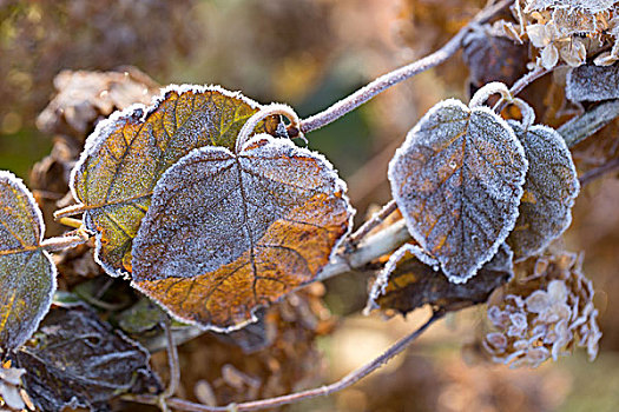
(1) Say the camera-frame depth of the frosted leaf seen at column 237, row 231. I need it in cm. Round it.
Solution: 35cm
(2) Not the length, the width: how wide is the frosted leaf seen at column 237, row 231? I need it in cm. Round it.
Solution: 7cm
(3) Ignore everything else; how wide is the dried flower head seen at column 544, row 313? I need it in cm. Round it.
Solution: 5cm
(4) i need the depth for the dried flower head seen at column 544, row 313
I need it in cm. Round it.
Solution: 41cm
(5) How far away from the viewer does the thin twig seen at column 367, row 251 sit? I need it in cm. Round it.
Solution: 41cm
